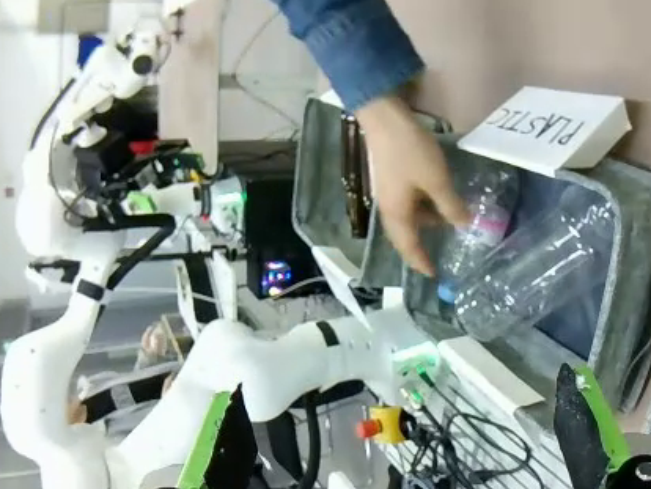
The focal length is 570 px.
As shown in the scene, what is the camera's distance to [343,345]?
964 mm

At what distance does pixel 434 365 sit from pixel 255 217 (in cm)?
116.1

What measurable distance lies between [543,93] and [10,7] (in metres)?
5.545

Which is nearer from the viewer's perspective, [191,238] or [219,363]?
[219,363]

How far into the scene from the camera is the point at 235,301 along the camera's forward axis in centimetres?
206.9

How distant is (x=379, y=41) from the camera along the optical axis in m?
0.448

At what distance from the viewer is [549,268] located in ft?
1.702

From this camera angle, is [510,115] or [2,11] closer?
[510,115]

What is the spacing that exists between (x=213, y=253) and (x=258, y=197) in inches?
11.76

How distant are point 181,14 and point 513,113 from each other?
204.1cm

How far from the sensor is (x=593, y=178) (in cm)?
41.4

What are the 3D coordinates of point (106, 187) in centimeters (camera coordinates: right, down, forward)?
(-28.8, -7.4, 71.4)

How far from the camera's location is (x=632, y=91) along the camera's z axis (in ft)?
1.433

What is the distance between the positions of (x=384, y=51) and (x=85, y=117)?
444 millimetres

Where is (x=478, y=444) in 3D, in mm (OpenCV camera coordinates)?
(252, 334, 893)

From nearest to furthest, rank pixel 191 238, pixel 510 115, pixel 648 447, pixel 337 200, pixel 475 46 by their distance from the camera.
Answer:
pixel 648 447 < pixel 510 115 < pixel 475 46 < pixel 337 200 < pixel 191 238

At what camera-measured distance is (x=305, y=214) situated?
91.5cm

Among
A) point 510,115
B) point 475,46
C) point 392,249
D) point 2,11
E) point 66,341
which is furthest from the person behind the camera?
point 2,11

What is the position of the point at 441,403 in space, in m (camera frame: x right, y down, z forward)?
(0.198, 0.276, 0.957)

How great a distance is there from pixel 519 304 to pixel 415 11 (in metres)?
0.425

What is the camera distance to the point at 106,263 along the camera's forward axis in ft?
2.795

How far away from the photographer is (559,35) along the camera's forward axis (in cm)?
50.6
